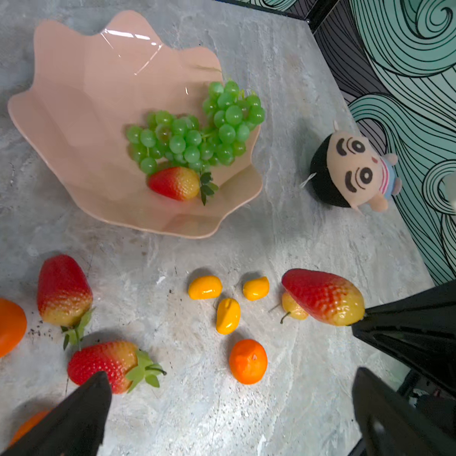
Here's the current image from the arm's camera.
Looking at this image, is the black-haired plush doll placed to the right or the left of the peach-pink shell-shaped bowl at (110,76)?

Right.

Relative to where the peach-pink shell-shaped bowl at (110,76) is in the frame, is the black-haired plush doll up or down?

Down.

